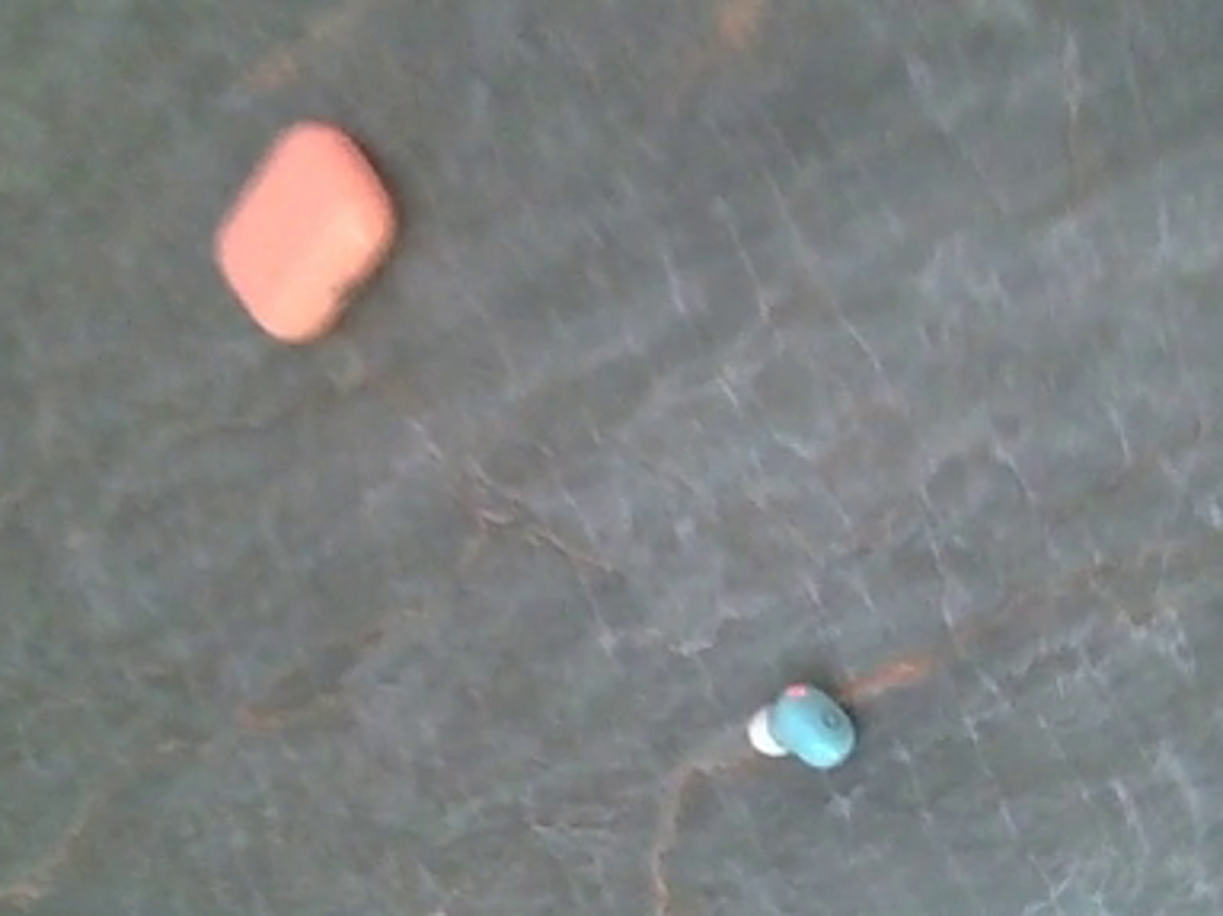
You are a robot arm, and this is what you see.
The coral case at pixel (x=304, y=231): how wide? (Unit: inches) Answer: 2.4 in
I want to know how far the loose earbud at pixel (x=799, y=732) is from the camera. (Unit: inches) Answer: 11.9 in
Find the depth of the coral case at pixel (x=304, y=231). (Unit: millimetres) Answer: 360 mm
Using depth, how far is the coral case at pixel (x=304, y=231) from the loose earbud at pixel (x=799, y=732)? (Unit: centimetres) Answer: 20.5 cm
